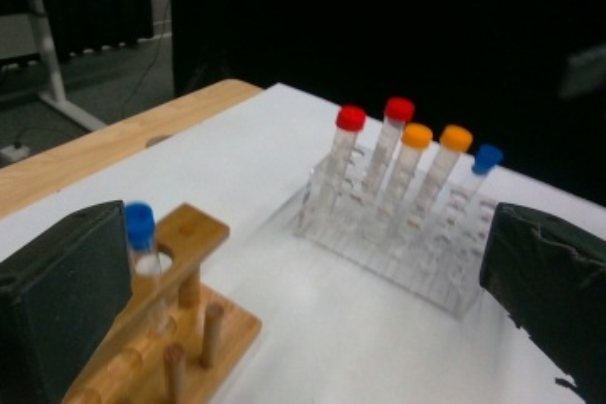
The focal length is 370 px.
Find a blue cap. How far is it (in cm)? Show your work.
Position in the image: (138, 211)
Opposite edges: (139, 202), (139, 248)
Size in the image = 248 - 202 = 46 px
Real size: about 2.0 cm
Distance from the camera = focal length * real size / size in the image = 370 * 2.0 / 46 = 16.1 cm
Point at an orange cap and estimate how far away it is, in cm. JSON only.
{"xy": [416, 138], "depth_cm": 26.9}
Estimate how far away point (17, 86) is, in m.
1.715
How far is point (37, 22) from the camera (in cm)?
138.2
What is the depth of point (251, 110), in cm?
52.9
